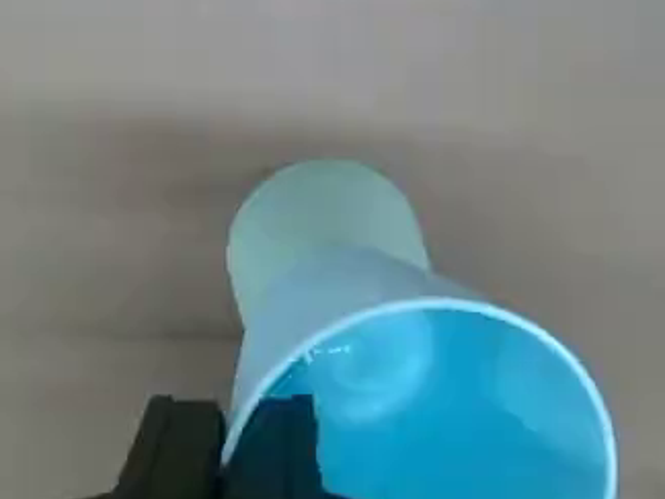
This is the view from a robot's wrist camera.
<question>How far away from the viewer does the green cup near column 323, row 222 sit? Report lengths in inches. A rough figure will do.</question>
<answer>11 inches</answer>
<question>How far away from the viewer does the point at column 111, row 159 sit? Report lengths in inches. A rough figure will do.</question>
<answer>12 inches</answer>
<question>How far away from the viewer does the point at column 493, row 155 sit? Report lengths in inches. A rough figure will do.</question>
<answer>12 inches</answer>
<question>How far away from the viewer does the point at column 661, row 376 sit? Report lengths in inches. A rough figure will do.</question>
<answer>14 inches</answer>
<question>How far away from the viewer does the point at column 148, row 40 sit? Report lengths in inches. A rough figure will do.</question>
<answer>11 inches</answer>
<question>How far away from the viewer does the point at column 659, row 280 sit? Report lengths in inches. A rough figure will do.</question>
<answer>13 inches</answer>
